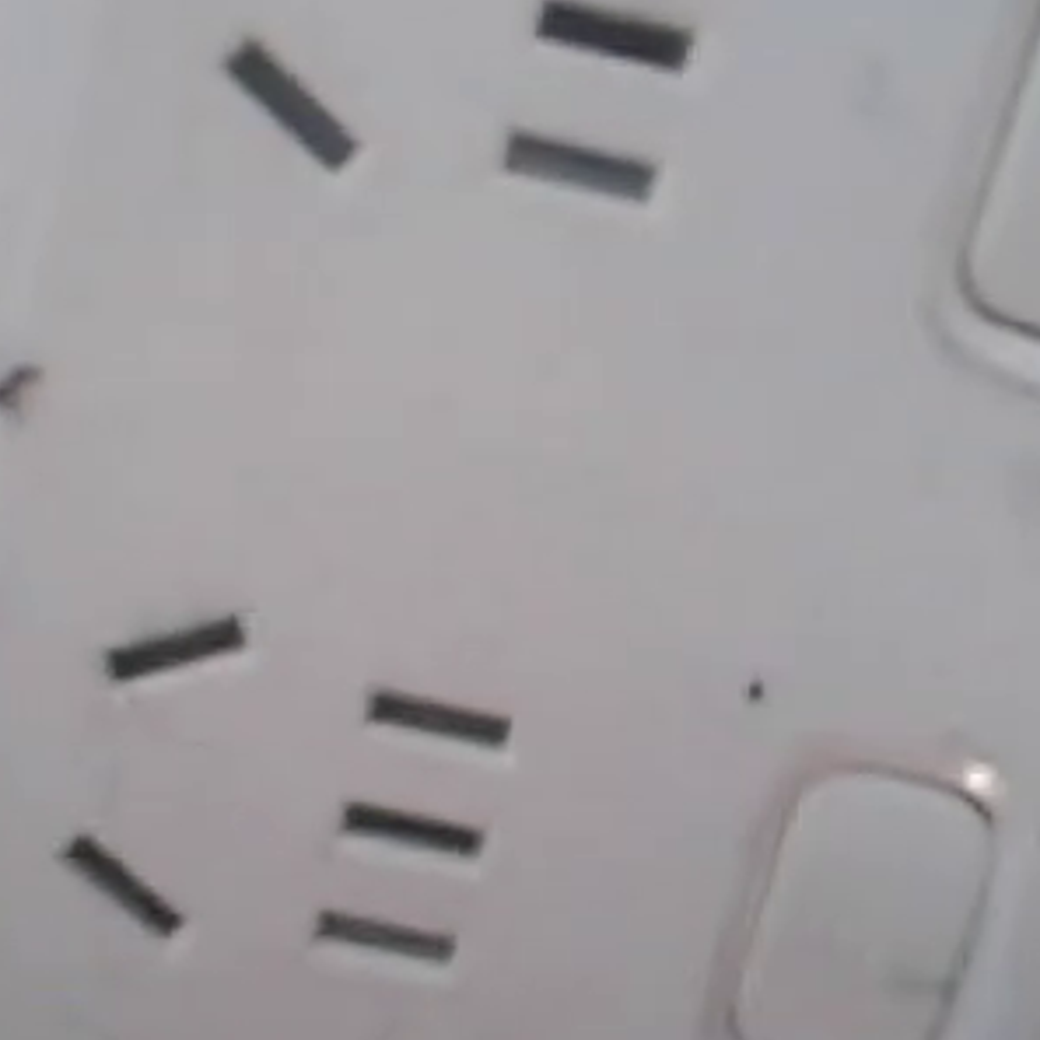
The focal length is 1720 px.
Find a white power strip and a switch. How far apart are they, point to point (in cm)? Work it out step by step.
White power strip: pixel (656, 334), depth ~ 7.6 cm
Switch: pixel (866, 929), depth ~ 8.2 cm
Offset in the image plane ~ 3.0 cm
Depth offset = 8.2 - 7.6 = 0.6 cm
Straight-line distance = sqrt(offset in the image plane**2 + depth offset**2) = sqrt(3.0**2 + 0.6**2) = 3.1 cm
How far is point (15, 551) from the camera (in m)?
0.079
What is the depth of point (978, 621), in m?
0.079
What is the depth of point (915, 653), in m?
0.079
